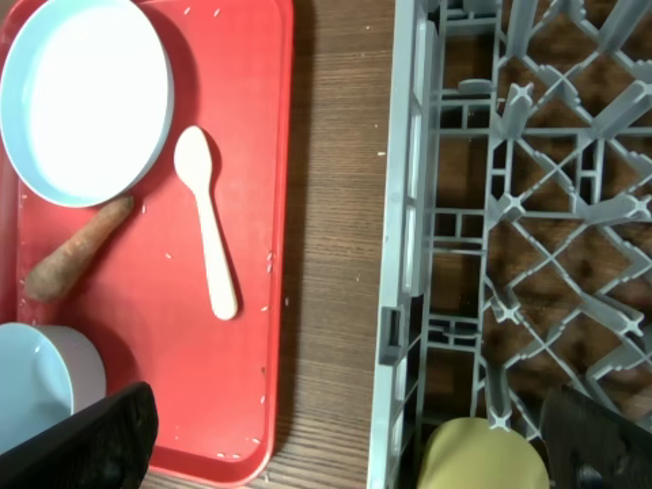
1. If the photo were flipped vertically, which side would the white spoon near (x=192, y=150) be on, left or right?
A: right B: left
B
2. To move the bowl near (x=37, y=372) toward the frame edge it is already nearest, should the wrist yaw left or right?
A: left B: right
B
